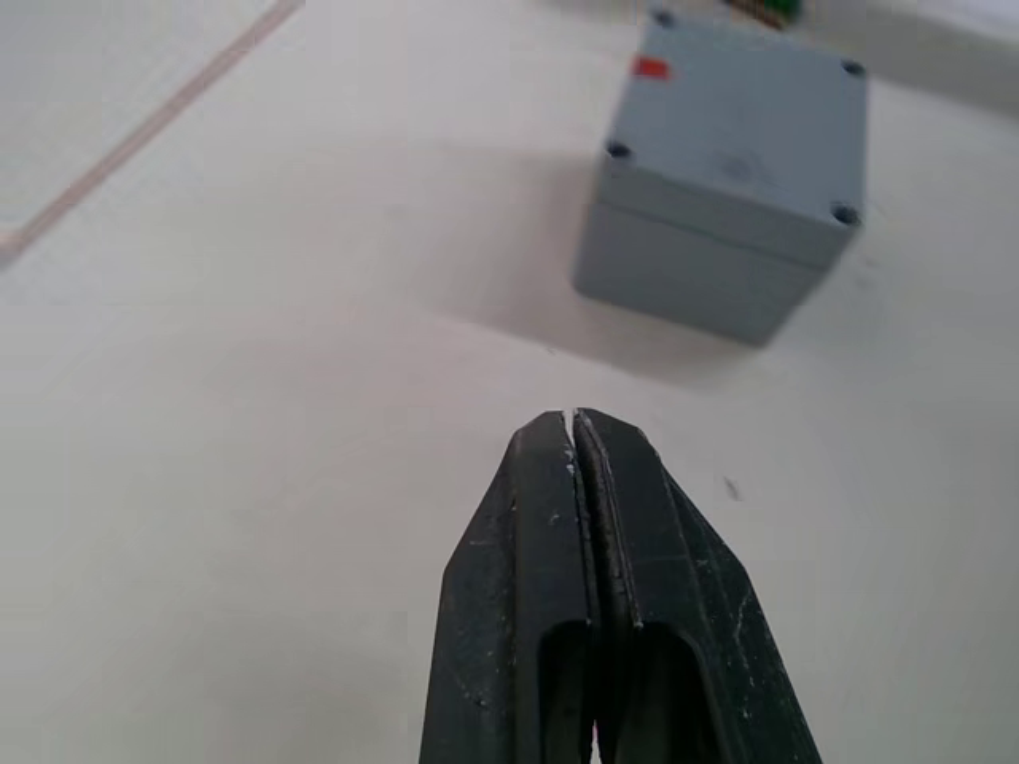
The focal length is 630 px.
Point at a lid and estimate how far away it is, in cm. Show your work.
Position in the image: (733, 129)
Edges: (622, 98), (864, 170)
Apparent size = √((864 - 622)² + (170 - 98)²) = 252 px
Real size ≈ 7.1 cm
Distance from the camera = focal length · real size / apparent size = 630 · 7.1 / 252 = 17.8 cm
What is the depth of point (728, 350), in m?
0.210
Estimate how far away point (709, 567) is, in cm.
6.5
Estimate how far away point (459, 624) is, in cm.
6.0
